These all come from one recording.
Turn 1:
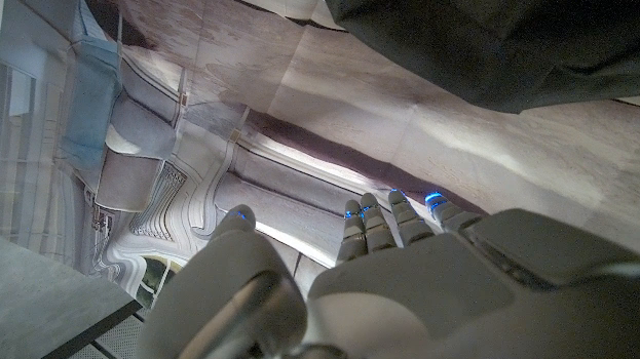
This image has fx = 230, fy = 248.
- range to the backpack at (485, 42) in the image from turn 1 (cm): 16
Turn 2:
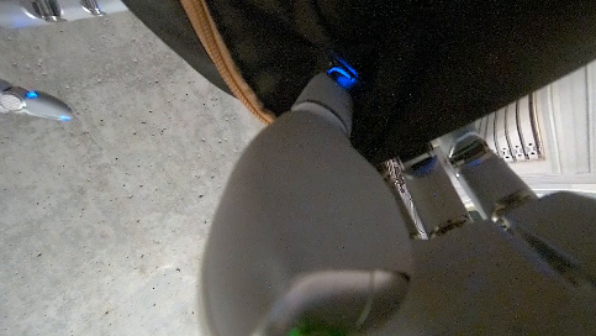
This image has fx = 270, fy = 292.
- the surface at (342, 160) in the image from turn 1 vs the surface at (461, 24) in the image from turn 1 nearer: surface at (461, 24) in the image from turn 1
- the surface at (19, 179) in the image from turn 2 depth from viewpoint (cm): 62
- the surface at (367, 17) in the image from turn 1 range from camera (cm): 18
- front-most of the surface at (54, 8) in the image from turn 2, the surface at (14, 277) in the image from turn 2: surface at (54, 8) in the image from turn 2
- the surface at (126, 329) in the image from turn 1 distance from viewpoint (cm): 123
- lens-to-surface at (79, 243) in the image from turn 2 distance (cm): 68
